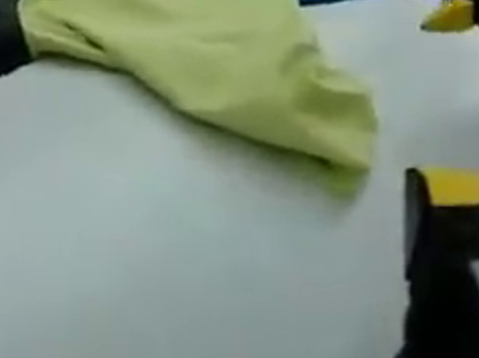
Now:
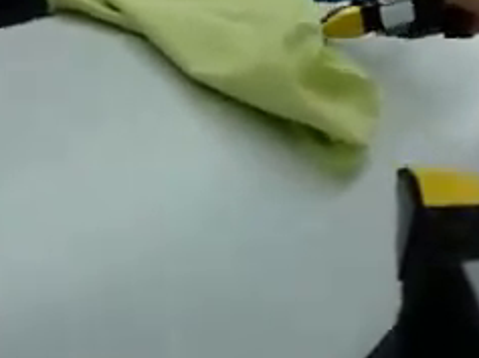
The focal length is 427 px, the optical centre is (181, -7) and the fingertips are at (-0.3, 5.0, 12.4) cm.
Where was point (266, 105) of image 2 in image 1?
[263, 136]
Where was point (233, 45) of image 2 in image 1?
[224, 72]
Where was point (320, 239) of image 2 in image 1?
[327, 268]
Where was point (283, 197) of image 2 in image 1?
[284, 227]
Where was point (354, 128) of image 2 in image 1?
[354, 150]
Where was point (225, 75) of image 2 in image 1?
[219, 109]
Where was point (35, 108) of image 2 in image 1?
[28, 166]
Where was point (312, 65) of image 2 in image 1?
[308, 88]
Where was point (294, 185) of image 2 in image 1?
[295, 215]
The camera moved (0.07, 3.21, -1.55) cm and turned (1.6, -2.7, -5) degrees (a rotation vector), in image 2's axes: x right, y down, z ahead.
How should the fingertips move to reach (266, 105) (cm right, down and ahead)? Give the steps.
In image 1: (263, 136)
Lens distortion: too large to triangulate
Estimated depth ≈ 28.3 cm
Right of the camera ≈ 5.9 cm
Down from the camera ≈ 7.7 cm
From the fingertips = (right, down, depth) − fingertips = (5.9, 7.7, 28.3) − (-0.3, 5.0, 12.4) = (6.2, 2.7, 15.9) cm
If I closed now, would that point be between the fingertips? no
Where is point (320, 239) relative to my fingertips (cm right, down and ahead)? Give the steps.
In image 1: (327, 268)
Lens distortion: too large to triangulate
Estimated depth ≈ 22.1 cm
Right of the camera ≈ 8.6 cm
Down from the camera ≈ 15.1 cm
From the fingertips = (right, down, depth) − fingertips = (8.6, 15.1, 22.1) − (-0.3, 5.0, 12.4) = (8.9, 10.1, 9.7) cm
If I closed now, would that point be between the fingertips? no
